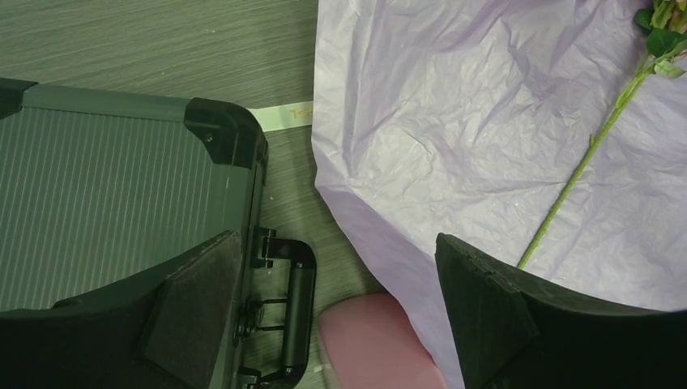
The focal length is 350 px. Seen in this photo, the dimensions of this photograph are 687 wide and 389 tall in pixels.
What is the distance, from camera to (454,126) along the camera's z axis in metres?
0.367

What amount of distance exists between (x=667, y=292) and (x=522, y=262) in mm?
173

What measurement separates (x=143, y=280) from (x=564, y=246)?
0.412m

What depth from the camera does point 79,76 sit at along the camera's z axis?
0.346 metres

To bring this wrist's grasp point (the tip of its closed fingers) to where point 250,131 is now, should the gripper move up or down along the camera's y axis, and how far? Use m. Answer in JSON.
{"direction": "up", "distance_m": 0.065}

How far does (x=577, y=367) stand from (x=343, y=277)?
11.71 inches

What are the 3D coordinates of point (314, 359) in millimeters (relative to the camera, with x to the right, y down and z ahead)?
(-28, 160, 338)

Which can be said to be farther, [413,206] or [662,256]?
[662,256]

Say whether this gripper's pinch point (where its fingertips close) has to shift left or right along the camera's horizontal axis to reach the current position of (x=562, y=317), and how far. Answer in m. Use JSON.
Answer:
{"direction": "right", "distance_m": 0.043}

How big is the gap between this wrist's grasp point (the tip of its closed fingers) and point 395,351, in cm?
12.7

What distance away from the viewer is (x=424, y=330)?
242 mm

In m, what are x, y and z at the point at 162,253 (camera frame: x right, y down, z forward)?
(-0.124, 0.040, 0.239)

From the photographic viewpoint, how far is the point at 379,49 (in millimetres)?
304

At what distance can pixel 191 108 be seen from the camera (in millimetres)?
251

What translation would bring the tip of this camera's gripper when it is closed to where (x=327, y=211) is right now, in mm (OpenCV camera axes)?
(-13, -1, 207)

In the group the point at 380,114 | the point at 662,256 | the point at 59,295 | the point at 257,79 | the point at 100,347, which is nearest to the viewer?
the point at 100,347

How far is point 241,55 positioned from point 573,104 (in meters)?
0.372

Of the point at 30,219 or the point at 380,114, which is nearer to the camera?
the point at 30,219

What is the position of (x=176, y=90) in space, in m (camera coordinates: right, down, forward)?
(-0.171, -0.106, 0.355)

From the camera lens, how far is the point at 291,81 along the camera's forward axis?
36.8cm

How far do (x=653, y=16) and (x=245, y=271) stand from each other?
53.3 centimetres

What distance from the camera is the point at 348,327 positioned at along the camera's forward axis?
0.279 metres

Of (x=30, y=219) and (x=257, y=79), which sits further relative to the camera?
(x=257, y=79)

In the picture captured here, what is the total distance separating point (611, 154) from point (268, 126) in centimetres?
38.4

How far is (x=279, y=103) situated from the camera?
1.195 ft

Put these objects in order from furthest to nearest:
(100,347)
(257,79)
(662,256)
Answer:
(662,256) → (257,79) → (100,347)

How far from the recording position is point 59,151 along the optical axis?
9.47 inches
